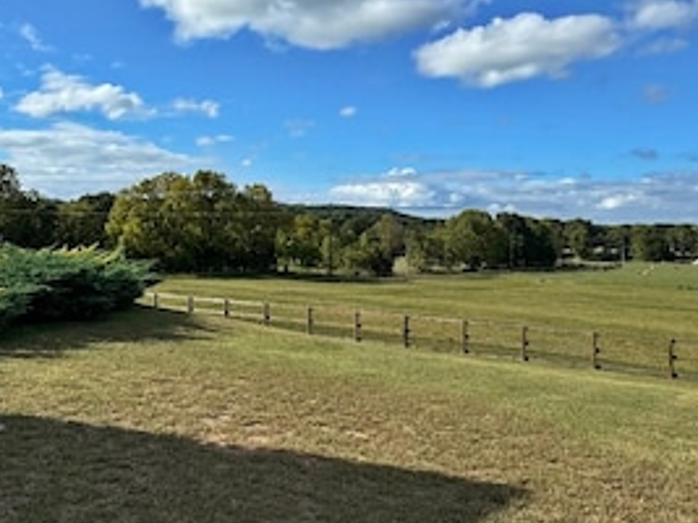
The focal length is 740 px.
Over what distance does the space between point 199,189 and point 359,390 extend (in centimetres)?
5963

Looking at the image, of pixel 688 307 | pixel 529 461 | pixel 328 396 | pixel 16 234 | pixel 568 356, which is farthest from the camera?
pixel 16 234

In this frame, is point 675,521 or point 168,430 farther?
point 168,430

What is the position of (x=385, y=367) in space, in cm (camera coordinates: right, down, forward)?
(53, 147, 1086)

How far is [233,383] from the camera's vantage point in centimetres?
884

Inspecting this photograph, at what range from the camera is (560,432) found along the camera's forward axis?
741cm

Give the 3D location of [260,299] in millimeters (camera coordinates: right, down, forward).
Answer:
(-4817, 1883, 40644)

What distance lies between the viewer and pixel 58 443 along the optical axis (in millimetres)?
5937

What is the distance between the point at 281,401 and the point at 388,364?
3321 mm

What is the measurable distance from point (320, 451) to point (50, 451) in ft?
6.81

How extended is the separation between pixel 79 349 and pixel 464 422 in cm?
567

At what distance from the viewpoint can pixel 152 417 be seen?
7012mm

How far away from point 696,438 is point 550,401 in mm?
1822

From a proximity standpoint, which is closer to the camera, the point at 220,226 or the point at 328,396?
the point at 328,396

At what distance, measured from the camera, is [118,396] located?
7734 mm

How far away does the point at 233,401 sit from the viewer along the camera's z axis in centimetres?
789

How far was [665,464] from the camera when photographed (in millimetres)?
6491

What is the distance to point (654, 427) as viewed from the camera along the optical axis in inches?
311

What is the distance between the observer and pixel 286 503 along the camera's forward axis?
16.6 feet

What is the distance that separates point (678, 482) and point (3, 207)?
60.7 m

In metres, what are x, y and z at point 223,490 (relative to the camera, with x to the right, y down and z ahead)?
(-0.84, 1.51, 5.21)

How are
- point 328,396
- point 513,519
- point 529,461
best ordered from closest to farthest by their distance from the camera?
1. point 513,519
2. point 529,461
3. point 328,396
